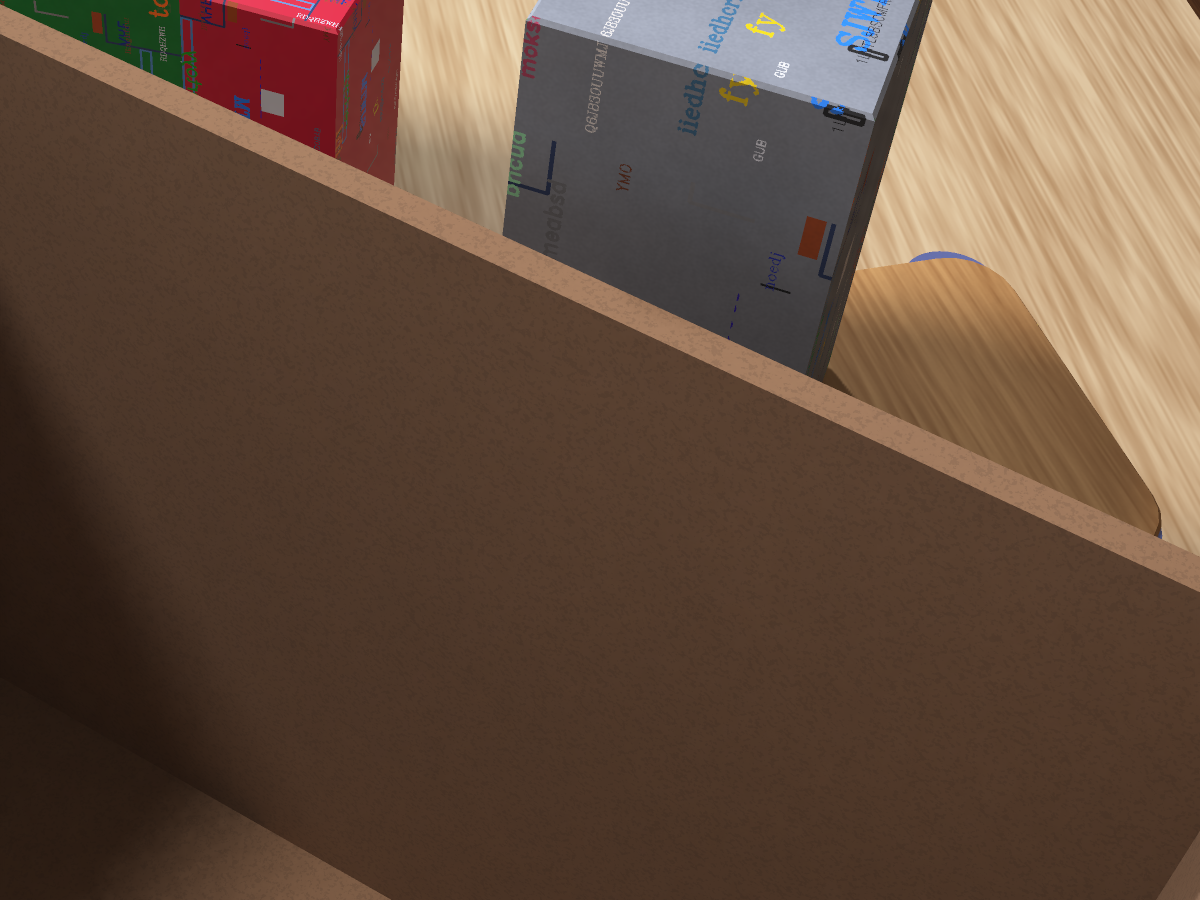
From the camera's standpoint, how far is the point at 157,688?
0.48 metres

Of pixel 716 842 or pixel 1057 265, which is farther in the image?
pixel 1057 265

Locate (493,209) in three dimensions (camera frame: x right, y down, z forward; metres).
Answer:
(-0.037, -0.083, 0.675)

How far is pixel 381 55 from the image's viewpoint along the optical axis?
46.9 centimetres

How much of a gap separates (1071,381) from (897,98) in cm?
13.8

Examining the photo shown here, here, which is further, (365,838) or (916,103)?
(916,103)

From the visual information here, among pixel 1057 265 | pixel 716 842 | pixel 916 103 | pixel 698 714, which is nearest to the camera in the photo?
pixel 698 714

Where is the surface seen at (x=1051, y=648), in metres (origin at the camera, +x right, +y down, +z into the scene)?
(0.073, 0.032, 0.319)

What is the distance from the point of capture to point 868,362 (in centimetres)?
50.5

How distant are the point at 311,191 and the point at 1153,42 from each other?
1.786 ft

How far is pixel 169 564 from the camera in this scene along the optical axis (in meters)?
0.44

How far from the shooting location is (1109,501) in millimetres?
481

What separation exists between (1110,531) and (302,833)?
0.26 meters

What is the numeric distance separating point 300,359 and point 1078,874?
0.559ft

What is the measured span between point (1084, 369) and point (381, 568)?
33.2cm

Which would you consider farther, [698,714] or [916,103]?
[916,103]

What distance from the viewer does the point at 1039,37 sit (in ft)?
2.58

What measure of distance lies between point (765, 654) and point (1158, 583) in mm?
81

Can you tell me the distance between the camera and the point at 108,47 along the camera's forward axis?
0.58 metres

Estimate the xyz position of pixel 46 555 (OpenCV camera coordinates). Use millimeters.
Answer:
(-131, 25, 465)

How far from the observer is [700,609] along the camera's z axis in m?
0.36

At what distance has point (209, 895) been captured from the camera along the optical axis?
48.2cm

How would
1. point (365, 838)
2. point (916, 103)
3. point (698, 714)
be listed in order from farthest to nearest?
point (916, 103) → point (365, 838) → point (698, 714)
